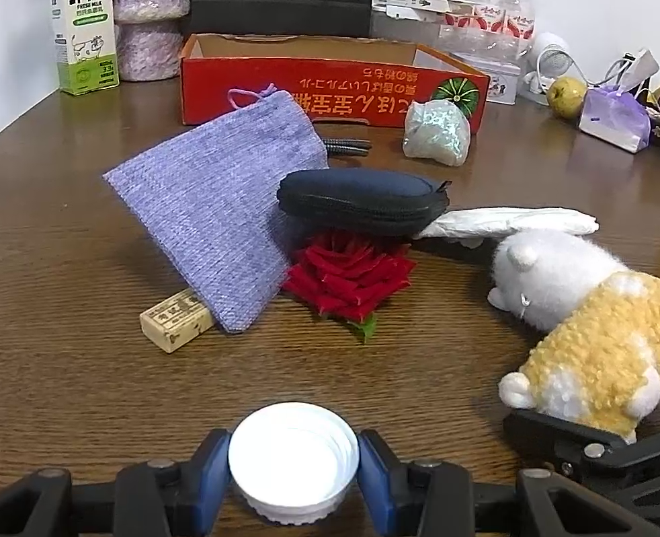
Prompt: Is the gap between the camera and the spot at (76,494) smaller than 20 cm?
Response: Yes

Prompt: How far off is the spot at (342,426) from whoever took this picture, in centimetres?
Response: Roughly 14.9 cm from the viewpoint.

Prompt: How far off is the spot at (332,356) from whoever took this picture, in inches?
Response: Maybe 8.7 in.

